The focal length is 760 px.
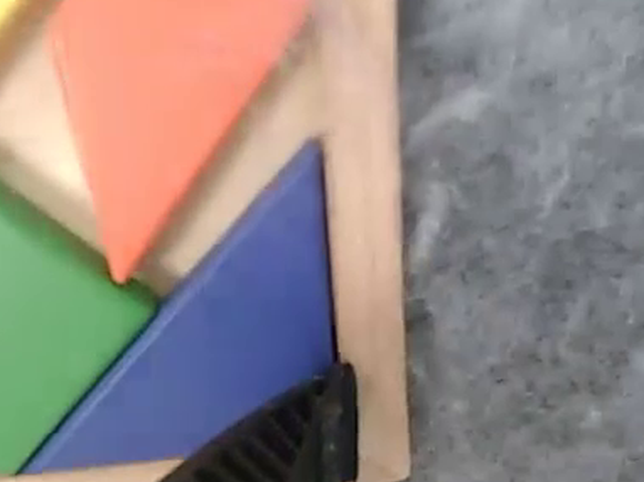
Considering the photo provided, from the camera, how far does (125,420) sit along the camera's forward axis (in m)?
0.131

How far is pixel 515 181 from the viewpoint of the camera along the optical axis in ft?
0.400

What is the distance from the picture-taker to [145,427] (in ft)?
0.431

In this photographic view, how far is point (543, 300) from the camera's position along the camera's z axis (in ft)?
0.421

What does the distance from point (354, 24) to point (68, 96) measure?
0.140ft

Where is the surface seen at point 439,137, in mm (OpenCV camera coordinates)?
(18, -16, 119)

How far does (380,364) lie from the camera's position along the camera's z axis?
13.0 centimetres

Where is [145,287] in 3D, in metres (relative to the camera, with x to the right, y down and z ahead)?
(-0.028, 0.008, 0.128)

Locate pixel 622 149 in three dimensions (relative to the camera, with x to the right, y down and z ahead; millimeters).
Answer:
(49, -15, 121)

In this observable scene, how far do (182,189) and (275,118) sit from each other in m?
0.018

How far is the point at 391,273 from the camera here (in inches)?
4.91

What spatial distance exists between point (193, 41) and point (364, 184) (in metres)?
0.032

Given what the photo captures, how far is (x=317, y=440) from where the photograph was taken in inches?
4.60

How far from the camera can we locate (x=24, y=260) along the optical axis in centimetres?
12.1

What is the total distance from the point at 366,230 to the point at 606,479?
7.0 centimetres

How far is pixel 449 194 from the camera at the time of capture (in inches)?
4.81

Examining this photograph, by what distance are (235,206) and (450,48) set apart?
0.042m

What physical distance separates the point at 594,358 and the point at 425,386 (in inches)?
1.23
